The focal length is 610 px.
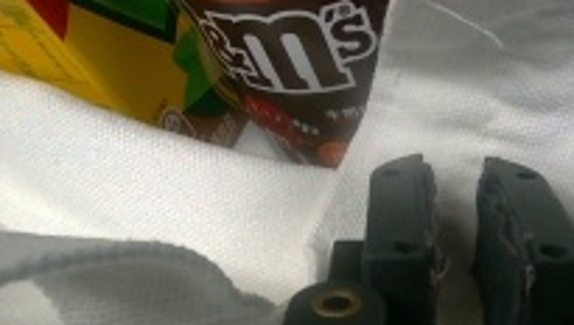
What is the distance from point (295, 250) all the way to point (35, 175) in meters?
0.059

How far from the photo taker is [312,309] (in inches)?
2.68

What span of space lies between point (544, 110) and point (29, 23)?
9.7cm

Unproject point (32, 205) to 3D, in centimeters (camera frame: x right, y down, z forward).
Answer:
(-5.2, 0.9, 13.8)

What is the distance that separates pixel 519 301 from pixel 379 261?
0.057 feet

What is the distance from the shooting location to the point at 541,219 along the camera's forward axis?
0.235ft

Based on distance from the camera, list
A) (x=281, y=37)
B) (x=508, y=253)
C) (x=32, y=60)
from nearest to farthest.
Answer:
(x=508, y=253), (x=281, y=37), (x=32, y=60)

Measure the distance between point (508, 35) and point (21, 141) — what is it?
0.102m

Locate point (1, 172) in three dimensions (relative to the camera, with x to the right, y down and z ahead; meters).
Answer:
(-0.059, 0.002, 0.140)

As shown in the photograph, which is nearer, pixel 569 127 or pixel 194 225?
pixel 569 127

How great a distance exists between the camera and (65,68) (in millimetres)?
134

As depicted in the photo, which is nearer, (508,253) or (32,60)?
(508,253)

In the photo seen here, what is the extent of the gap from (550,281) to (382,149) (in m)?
0.033

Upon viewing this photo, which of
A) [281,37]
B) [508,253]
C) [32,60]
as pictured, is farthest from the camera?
[32,60]

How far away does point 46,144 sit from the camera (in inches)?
5.24

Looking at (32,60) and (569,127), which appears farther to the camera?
(32,60)

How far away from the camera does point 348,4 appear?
9.8 cm

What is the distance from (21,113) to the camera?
0.136 meters

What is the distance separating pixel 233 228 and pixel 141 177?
2.1cm

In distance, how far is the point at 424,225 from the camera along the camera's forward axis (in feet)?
0.246

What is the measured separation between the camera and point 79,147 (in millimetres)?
130

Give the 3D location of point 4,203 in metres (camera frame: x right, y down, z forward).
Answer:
(-0.059, 0.009, 0.141)

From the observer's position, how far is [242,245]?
4.65 inches
